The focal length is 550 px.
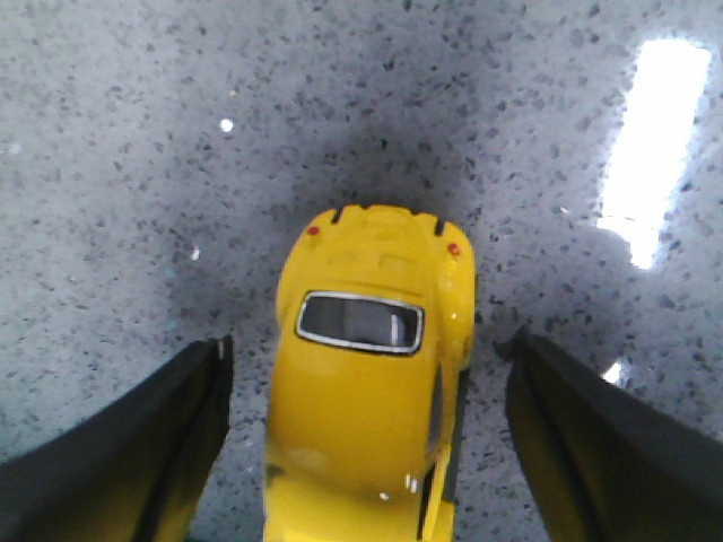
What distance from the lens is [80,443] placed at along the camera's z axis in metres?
0.073

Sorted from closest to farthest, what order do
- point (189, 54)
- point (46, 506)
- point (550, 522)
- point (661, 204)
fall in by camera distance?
point (46, 506) → point (550, 522) → point (661, 204) → point (189, 54)

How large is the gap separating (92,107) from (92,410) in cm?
9.4

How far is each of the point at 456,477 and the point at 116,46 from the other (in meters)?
0.148

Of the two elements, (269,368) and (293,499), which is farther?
(269,368)

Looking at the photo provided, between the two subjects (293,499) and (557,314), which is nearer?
(293,499)

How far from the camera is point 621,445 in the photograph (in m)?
0.074

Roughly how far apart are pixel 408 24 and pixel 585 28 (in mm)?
39

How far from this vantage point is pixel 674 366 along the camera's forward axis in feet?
0.429

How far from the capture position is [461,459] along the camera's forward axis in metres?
0.149

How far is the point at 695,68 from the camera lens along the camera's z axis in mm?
118

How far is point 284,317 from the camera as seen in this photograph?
0.406 ft

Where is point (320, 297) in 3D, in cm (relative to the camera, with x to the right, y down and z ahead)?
(-0.9, 1.1, 11.6)

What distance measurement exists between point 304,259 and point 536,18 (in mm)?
74

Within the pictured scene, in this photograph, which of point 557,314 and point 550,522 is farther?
point 557,314

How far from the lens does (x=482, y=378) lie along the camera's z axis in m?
0.143

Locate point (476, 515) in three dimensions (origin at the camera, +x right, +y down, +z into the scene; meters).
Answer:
(0.031, 0.073, 0.151)

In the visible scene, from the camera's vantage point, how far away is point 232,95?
5.71 inches

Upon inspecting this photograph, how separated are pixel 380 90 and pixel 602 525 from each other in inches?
3.95

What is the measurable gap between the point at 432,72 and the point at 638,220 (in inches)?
2.30

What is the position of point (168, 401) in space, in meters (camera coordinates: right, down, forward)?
(-0.030, 0.024, 0.086)

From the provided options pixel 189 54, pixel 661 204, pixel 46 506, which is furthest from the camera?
pixel 189 54

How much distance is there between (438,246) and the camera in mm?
123
